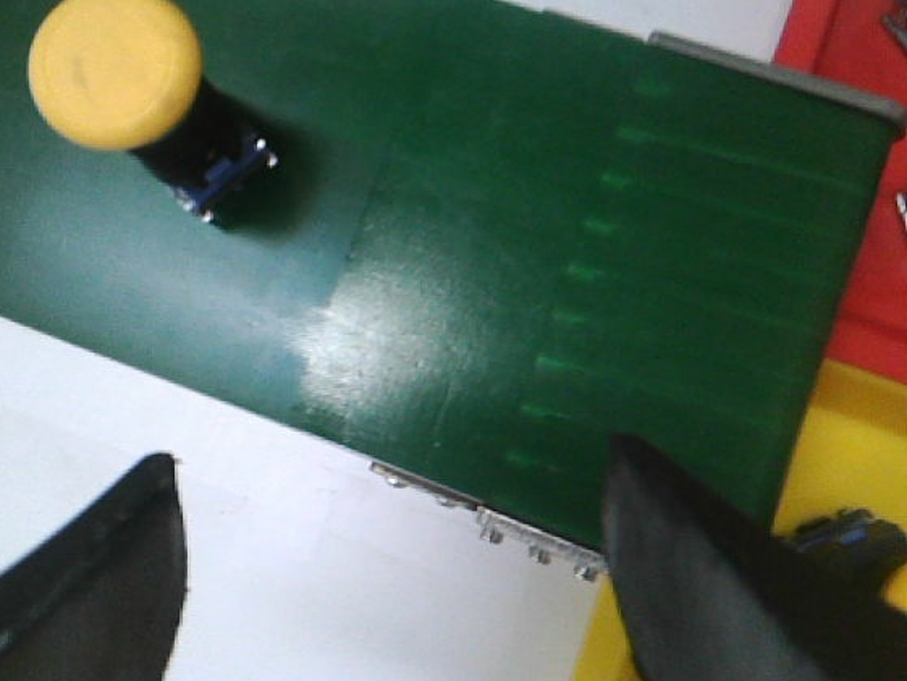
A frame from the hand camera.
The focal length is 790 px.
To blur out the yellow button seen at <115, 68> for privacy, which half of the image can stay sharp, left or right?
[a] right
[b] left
[a] right
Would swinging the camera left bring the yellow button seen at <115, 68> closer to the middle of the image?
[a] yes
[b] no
[a] yes
